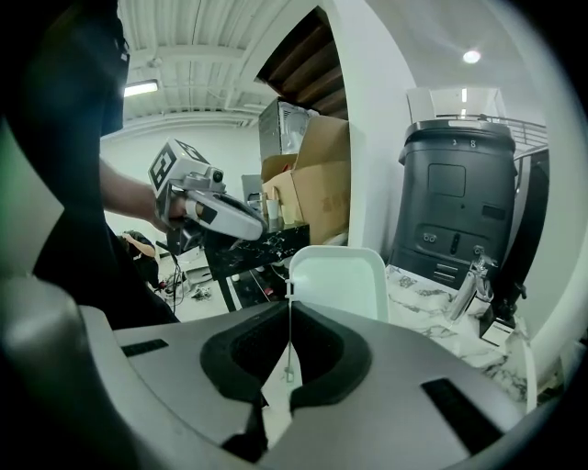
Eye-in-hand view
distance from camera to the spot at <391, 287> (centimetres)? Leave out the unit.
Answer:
32.7
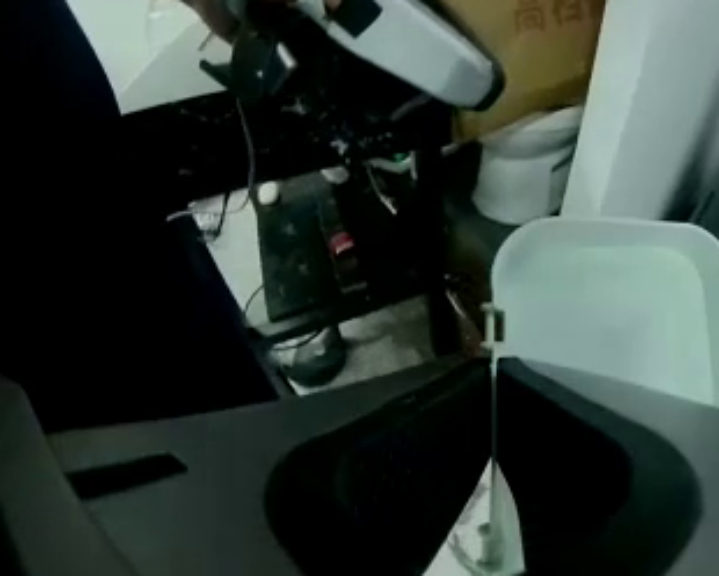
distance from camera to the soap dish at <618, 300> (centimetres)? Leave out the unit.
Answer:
8.9
